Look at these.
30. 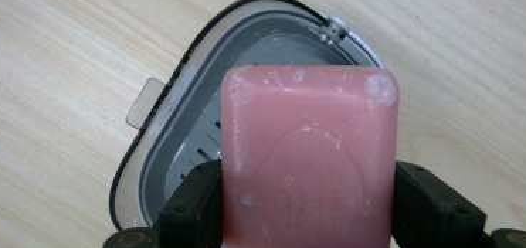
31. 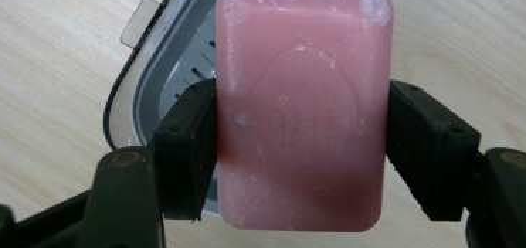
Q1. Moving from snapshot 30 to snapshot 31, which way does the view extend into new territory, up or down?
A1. down

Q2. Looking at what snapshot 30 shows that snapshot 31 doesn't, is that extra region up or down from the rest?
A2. up

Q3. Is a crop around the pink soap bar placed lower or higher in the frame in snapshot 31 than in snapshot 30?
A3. higher

